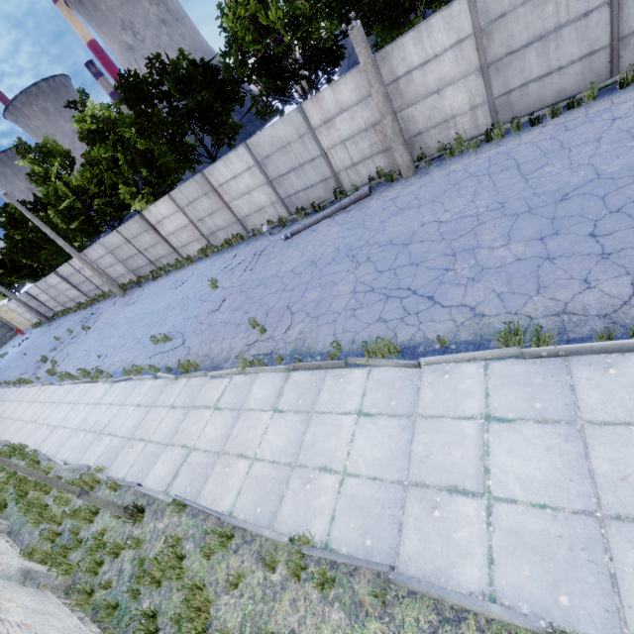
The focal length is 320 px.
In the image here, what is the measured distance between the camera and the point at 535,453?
3.81 m

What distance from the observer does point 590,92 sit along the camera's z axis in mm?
8570

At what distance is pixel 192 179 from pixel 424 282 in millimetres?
13779

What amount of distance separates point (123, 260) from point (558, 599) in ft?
87.1

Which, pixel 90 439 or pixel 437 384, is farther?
pixel 90 439

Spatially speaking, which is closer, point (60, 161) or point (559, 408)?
point (559, 408)

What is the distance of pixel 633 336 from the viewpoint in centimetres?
411

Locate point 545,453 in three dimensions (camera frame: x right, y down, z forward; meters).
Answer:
(2.71, 1.61, 3.76)

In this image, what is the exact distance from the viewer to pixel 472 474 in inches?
156

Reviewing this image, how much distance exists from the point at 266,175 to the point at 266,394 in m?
11.0

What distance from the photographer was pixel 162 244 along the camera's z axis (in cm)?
2017

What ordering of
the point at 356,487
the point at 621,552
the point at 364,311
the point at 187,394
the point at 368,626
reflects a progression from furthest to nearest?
the point at 187,394 > the point at 364,311 > the point at 356,487 > the point at 368,626 > the point at 621,552

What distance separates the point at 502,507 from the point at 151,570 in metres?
5.76

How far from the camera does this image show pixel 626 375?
3.87m

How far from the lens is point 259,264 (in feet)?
43.5

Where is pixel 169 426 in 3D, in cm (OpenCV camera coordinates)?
(-384, 286, 828)

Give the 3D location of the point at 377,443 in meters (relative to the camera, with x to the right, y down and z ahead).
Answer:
(0.95, 1.97, 4.94)

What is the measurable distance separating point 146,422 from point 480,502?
8.68m

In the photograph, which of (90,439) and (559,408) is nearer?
(559,408)

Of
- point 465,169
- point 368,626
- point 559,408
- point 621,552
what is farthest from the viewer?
point 465,169

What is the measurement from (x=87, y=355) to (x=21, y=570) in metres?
13.8

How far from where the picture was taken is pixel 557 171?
7316 millimetres

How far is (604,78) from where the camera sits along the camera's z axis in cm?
888
